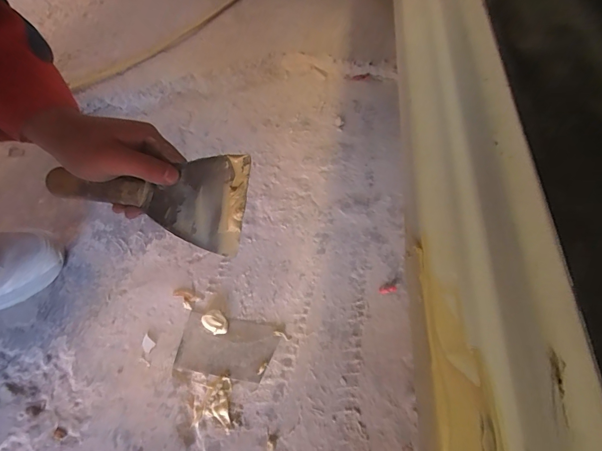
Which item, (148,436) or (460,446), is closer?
(460,446)

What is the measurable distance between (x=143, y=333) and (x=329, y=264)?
0.276 meters

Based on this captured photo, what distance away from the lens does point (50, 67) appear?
33.7cm

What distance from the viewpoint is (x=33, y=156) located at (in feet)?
2.010

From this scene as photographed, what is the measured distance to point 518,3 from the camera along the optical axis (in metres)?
0.222

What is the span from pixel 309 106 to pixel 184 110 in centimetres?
24.9

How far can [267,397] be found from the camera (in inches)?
16.88

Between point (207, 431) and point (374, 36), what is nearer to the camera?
point (207, 431)

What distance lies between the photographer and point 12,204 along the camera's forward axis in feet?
1.792

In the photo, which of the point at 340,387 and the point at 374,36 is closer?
the point at 340,387

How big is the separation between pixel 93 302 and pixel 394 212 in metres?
0.475

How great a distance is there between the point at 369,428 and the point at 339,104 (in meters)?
0.586

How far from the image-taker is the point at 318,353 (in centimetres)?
45.9

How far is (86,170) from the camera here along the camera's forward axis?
1.011 feet

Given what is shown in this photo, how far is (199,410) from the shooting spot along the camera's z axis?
1.368 feet

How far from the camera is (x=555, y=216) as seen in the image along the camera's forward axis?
14.4 cm

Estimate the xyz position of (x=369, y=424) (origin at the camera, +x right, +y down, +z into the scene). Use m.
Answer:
(0.083, 0.244, 0.420)

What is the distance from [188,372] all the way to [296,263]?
208mm

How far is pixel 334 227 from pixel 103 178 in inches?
13.61

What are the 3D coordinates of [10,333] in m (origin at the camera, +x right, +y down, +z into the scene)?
(-0.382, 0.142, 0.451)

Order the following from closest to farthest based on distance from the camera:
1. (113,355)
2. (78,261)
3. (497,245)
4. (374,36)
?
(497,245) < (113,355) < (78,261) < (374,36)

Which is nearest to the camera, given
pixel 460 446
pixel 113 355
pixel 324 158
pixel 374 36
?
pixel 460 446

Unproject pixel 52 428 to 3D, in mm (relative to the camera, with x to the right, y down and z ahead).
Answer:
(-290, 238, 399)
